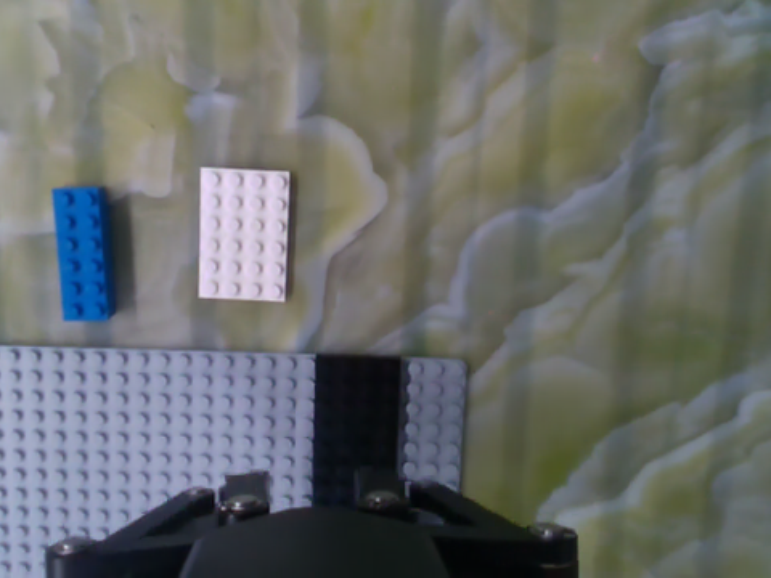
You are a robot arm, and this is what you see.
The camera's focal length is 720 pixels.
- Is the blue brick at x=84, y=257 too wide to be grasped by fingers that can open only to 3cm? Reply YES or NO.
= NO
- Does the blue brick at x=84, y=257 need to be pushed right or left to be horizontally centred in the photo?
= right
